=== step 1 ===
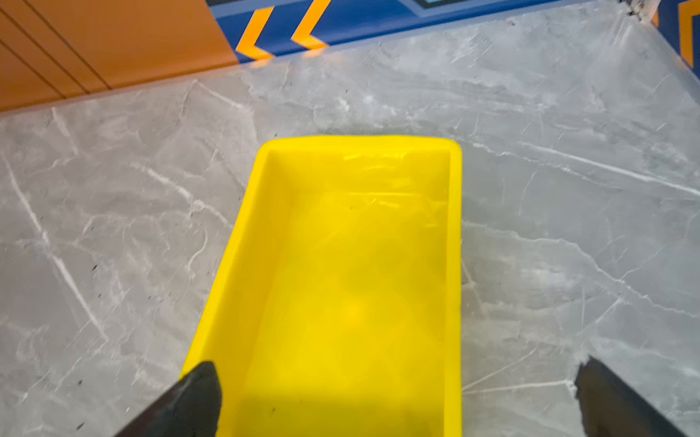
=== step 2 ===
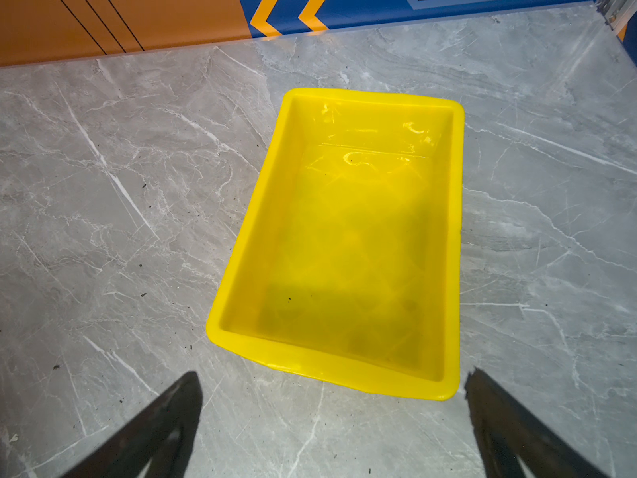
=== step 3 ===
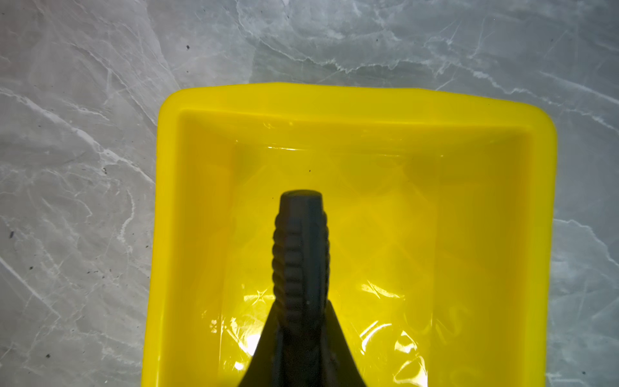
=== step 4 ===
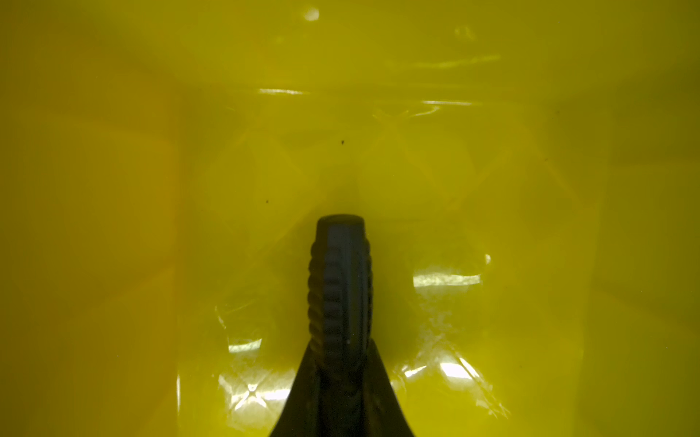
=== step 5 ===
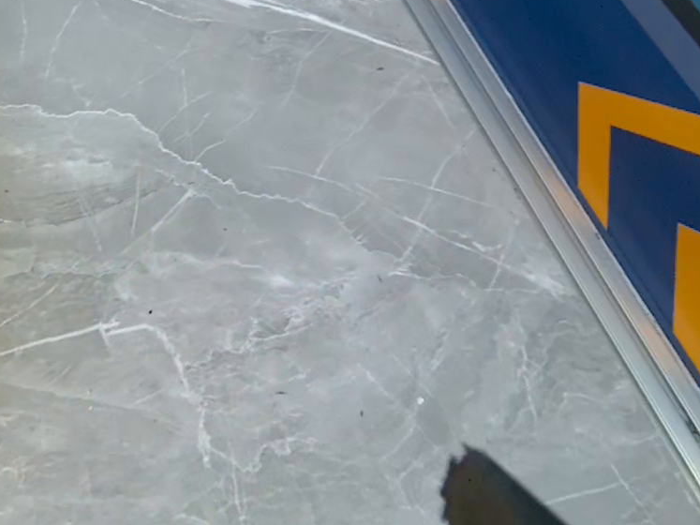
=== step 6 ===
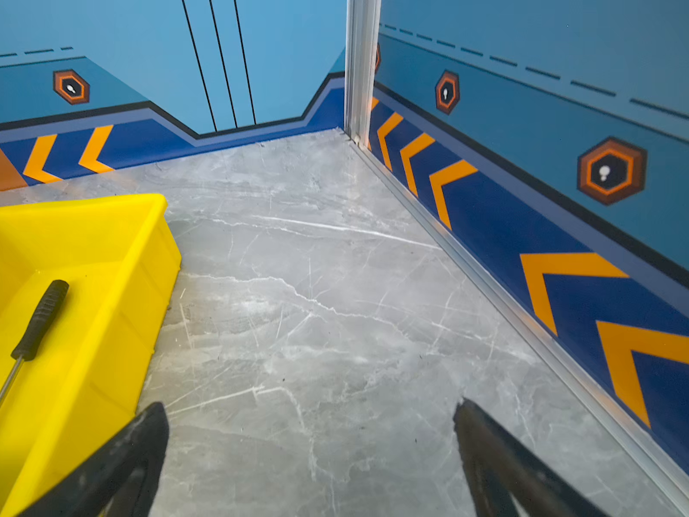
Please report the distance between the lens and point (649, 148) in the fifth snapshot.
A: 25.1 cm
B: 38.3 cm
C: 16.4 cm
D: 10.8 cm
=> B
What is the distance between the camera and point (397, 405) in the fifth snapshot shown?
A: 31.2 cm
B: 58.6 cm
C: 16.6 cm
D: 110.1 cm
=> A
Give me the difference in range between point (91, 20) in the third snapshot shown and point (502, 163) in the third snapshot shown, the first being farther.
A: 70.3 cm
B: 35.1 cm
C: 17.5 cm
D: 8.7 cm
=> D
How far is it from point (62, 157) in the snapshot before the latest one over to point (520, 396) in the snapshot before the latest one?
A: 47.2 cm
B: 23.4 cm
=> B
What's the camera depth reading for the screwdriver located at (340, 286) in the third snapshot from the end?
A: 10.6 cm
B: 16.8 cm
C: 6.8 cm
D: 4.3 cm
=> C
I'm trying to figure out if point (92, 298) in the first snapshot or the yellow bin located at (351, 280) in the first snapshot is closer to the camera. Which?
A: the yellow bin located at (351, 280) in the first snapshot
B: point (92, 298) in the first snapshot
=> A
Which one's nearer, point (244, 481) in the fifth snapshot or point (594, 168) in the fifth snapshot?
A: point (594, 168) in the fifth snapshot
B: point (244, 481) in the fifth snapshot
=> B
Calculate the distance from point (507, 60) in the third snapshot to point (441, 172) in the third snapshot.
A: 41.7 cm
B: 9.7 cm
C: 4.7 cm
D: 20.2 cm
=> B
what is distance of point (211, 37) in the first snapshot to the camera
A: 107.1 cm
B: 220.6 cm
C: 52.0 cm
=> C
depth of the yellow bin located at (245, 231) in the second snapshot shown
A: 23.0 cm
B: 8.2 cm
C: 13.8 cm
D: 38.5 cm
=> A
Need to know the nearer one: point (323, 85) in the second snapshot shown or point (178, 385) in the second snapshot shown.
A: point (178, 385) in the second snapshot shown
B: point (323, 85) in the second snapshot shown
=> A
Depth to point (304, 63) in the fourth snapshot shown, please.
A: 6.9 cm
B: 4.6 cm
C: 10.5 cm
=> A
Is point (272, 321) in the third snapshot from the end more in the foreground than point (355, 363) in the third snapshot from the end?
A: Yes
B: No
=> B
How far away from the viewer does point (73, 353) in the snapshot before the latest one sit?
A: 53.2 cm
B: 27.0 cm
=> B
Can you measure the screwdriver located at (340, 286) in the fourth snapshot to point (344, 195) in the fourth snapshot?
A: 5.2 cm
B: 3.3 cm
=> B
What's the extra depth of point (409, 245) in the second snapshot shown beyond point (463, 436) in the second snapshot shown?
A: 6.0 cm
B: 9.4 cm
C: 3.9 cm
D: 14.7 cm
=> A
